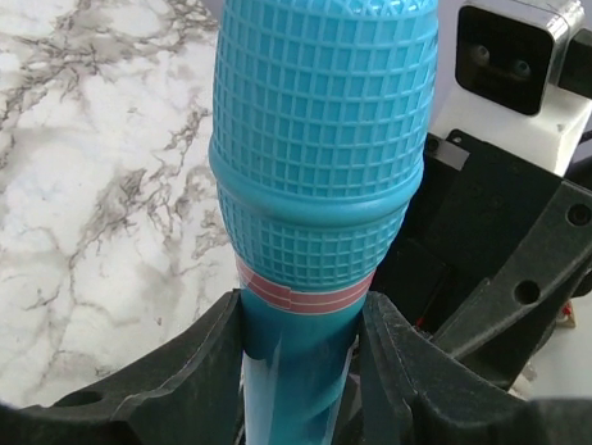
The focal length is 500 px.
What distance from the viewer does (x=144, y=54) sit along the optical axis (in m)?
0.577

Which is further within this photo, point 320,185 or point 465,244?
point 465,244

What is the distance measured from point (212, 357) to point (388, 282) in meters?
0.133

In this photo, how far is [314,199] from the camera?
94mm

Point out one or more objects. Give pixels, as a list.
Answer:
- pink band (301, 300)

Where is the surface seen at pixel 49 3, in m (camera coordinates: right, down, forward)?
(-0.238, -0.211, 0.505)

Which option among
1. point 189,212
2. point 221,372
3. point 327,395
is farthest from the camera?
point 189,212

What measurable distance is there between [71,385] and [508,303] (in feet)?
1.098

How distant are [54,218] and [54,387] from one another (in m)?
0.135

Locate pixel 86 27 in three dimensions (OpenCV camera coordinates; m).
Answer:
(-0.212, -0.197, 0.528)

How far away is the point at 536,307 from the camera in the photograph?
177 millimetres

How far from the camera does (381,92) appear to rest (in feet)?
0.276

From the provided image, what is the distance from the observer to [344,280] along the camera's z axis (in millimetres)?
112

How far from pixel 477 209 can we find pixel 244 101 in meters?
0.137

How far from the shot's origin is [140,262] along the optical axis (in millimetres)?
466

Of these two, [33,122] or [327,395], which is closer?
[327,395]

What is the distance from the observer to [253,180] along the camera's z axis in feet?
0.318

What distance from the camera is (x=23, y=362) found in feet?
1.184
